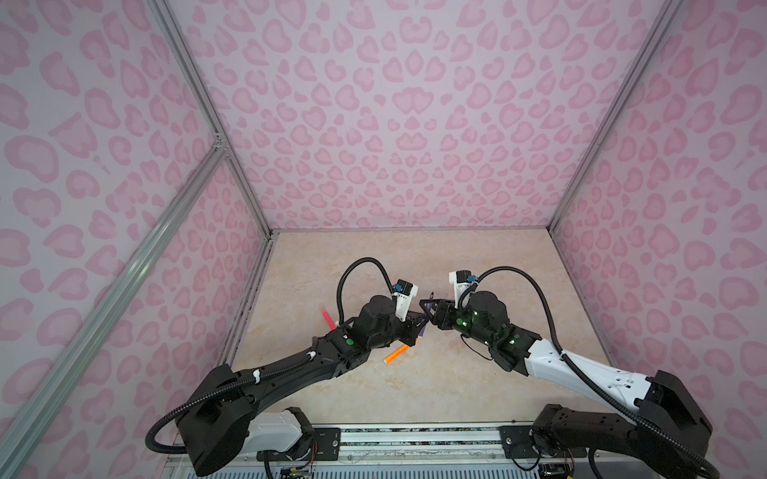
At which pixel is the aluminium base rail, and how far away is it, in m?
(359, 444), 0.762 m
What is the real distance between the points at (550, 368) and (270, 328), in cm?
80.2
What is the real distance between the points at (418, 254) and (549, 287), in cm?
48.0
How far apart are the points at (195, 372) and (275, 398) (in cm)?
52.7
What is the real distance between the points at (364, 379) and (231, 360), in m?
0.415
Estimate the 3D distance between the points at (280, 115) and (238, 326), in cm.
69.4
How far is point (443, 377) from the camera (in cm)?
85.8
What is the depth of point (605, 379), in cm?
47.2
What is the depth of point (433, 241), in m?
1.196
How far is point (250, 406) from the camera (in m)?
0.419
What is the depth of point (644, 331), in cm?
83.4
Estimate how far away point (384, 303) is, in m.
0.622
